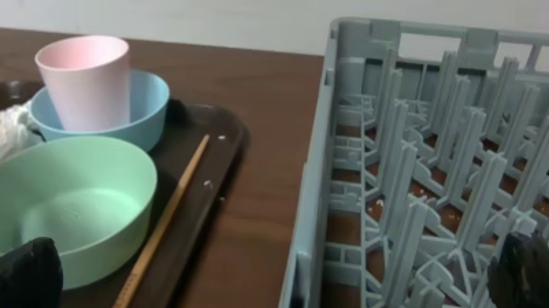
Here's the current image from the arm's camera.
For the chopstick, what's the left/right correction for the gripper? I need it in centimetres. Tell me briefly.
Answer: My estimate is 8.9 cm to the left.
gap between jaw tips and the black tray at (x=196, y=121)? I need it in centimetres. Tell me briefly.
Answer: My estimate: 36.3 cm.
whats the distance to the mint-green bowl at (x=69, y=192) from the gripper fingers
I need it in centimetres. Tell me briefly.
Answer: roughly 29.0 cm
How far from the camera would you say the chopstick is? I need it in centimetres. Tell me briefly.
Answer: Depth: 26.7 cm.
